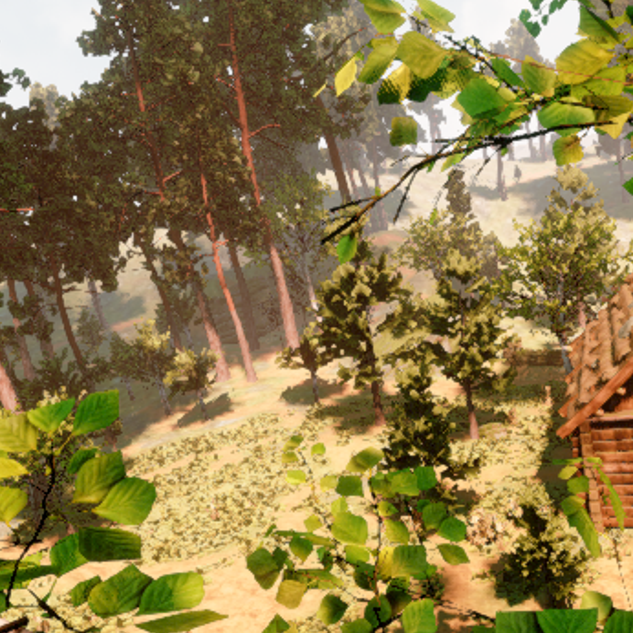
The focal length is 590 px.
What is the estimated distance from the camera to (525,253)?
30.4m

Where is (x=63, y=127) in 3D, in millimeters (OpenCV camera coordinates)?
(-17407, -13193, 44558)

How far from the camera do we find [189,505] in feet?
88.1

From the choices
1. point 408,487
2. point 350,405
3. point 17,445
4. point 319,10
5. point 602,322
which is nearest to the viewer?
point 17,445

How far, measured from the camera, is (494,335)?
25522 mm

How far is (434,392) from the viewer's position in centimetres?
3818

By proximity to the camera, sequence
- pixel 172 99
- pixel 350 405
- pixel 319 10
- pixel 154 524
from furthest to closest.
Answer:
pixel 319 10 → pixel 172 99 → pixel 350 405 → pixel 154 524

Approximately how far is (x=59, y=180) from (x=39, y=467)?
83.6 feet

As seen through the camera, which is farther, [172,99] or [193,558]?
[172,99]

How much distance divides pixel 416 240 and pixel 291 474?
53.9 metres

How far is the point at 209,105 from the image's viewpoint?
47.6 m

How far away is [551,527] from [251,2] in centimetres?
4794

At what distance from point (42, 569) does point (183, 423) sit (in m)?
42.1

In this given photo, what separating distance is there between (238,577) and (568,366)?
65.0 ft

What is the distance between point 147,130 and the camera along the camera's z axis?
155 ft

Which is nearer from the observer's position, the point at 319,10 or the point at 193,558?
the point at 193,558

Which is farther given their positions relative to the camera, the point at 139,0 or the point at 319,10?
the point at 319,10

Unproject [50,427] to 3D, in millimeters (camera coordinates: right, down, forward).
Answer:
(-1203, 520, 2869)

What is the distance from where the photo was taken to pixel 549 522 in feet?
47.0

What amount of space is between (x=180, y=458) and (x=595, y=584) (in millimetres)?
23918

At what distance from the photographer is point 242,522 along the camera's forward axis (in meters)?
24.6

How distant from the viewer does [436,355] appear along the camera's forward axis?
2681 centimetres

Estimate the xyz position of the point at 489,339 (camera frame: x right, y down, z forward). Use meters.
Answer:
(8.04, 1.09, 26.08)
